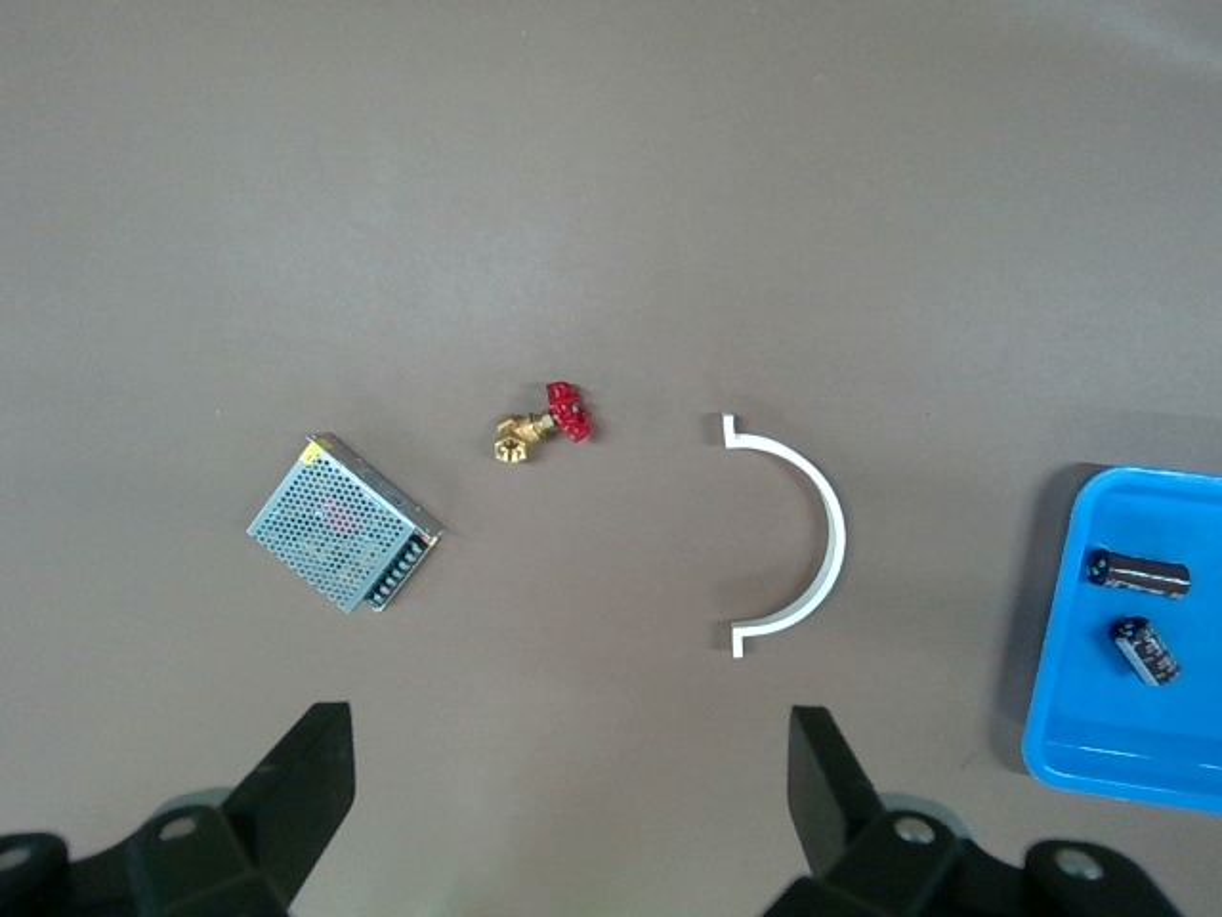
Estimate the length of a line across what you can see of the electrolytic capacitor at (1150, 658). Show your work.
Real size ~ 6.0 cm
Edges: (1121, 619), (1168, 681)
Apparent size = sqrt((1168 - 1121)**2 + (681 - 619)**2) = 78 px
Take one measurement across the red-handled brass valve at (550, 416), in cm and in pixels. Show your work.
Real size ~ 7.5 cm
Edges: (496, 436), (583, 405)
Apparent size = sqrt((583 - 496)**2 + (436 - 405)**2) = 92 px
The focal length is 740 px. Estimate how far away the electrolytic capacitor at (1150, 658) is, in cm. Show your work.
Distance from the camera = focal length * real size / apparent size = 740 * 6.0 / 78 = 56.9 cm
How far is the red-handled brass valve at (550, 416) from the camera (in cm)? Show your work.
Distance from the camera = focal length * real size / apparent size = 740 * 7.5 / 92 = 60.3 cm
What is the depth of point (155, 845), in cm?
10.2
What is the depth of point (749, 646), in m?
0.62
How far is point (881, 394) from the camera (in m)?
0.59
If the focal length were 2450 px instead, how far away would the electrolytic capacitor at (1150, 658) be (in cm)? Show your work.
Distance from the camera = focal length * real size / apparent size = 2450 * 6.0 / 78 = 188.5 cm
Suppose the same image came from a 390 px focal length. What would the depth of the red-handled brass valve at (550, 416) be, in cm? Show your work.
Distance from the camera = focal length * real size / apparent size = 390 * 7.5 / 92 = 31.8 cm
